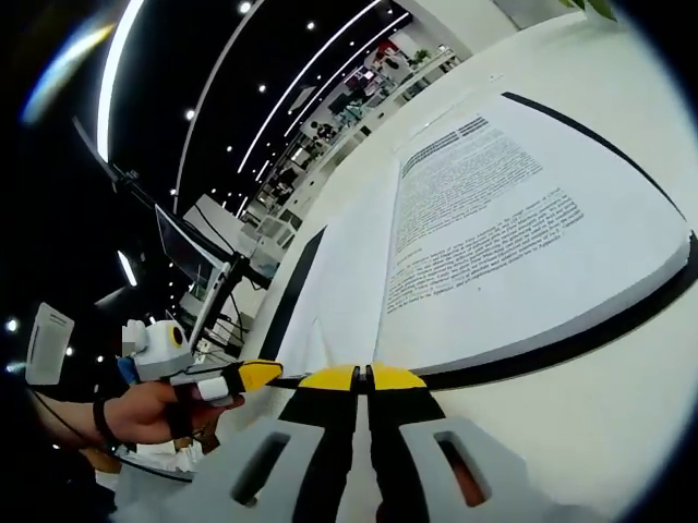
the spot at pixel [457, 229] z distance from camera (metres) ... 0.140
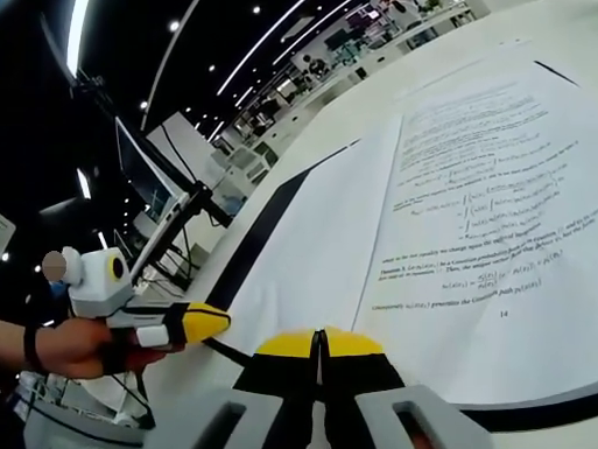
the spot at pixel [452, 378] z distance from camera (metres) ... 0.061
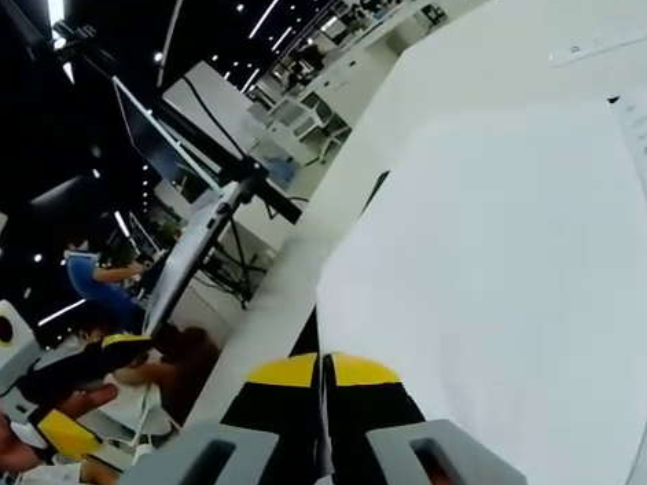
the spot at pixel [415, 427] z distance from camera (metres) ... 0.063
